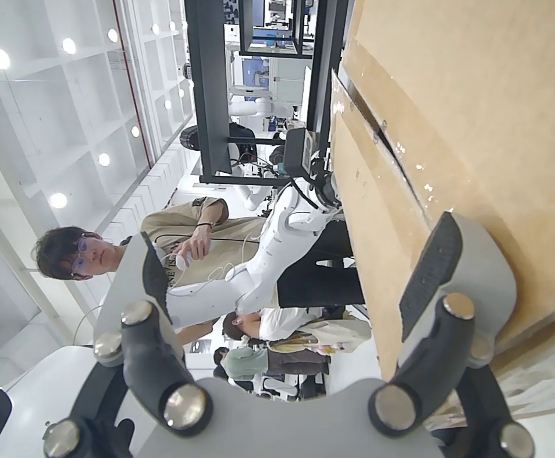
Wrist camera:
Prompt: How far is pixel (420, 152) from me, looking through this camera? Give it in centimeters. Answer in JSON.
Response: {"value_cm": 12.9}

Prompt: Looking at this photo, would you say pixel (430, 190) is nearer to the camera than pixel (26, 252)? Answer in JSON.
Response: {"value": true}

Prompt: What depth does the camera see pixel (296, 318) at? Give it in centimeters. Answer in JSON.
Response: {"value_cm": 131.5}

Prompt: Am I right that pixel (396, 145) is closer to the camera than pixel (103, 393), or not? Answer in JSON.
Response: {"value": false}

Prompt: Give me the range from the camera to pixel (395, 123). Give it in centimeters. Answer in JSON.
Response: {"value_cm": 15.5}

